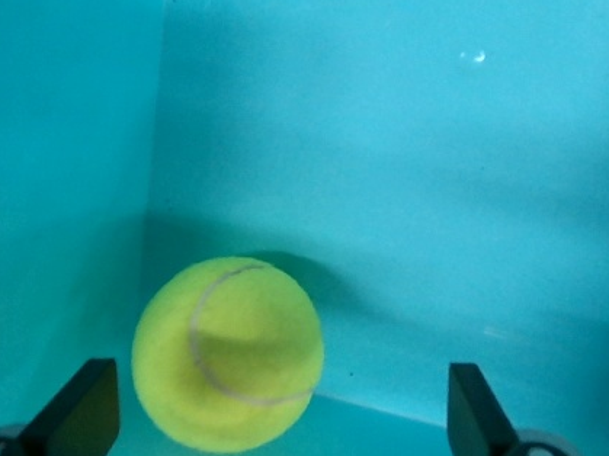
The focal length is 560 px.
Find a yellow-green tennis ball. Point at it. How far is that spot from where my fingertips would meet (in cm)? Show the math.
Where the fingertips would meet: pixel (287, 375), depth ≈ 16.4 cm
Yellow-green tennis ball: pixel (230, 353), depth ≈ 17.2 cm
Forward = object depth - fingertip depth = 17.2 - 16.4 = 0.8 cm
Right of the fingertips ≈ -1.8 cm
Down from the fingertips ≈ -0.4 cm
Total distance = √(forward² + right² + down²) = √(0.8² + (-1.8)² + (-0.4)²) = 2.0 cm
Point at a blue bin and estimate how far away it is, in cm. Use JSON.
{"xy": [438, 111], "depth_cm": 19.3}
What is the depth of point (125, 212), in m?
0.208
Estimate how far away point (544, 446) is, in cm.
10.6
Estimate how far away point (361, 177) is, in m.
0.206
